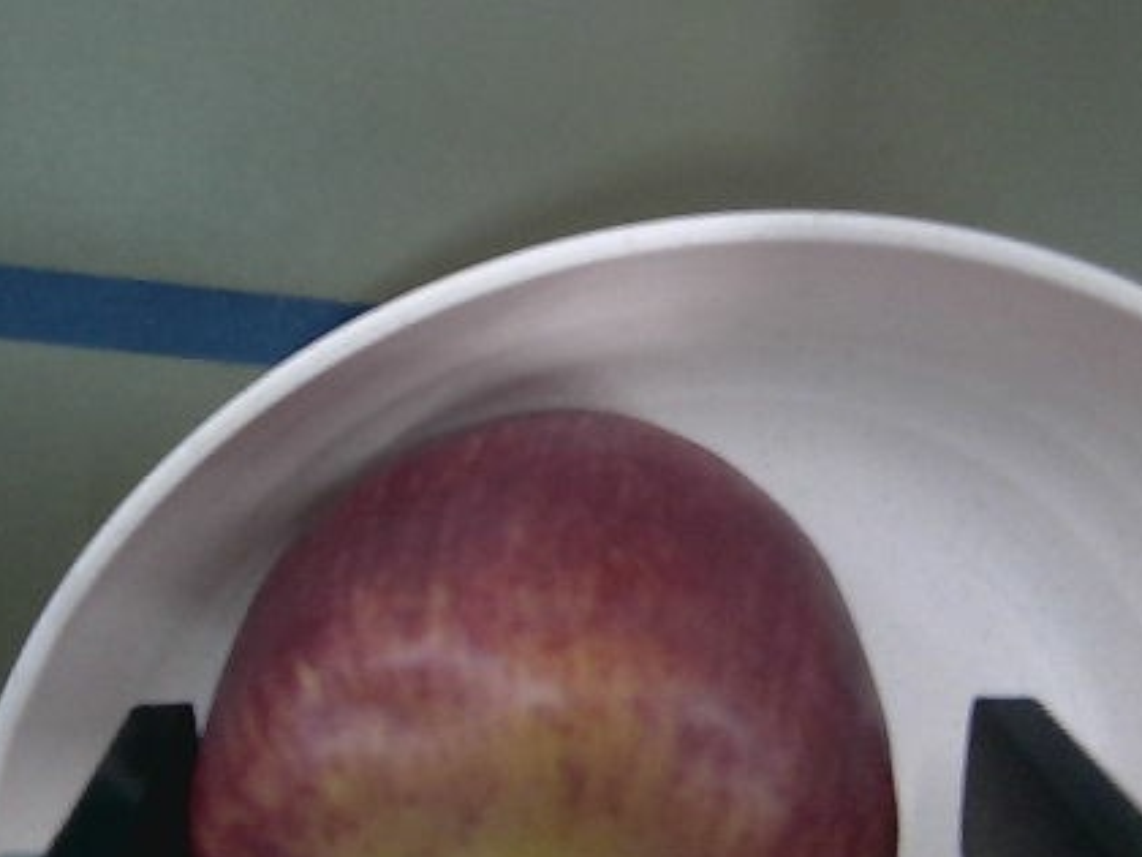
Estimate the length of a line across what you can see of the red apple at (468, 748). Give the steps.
True size ≈ 6.4 cm
Edges: (202, 748), (887, 748)
Apparent size = 887 − 202 = 685 px
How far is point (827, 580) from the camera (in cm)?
13.9
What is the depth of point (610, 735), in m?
0.107
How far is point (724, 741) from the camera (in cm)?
10.7
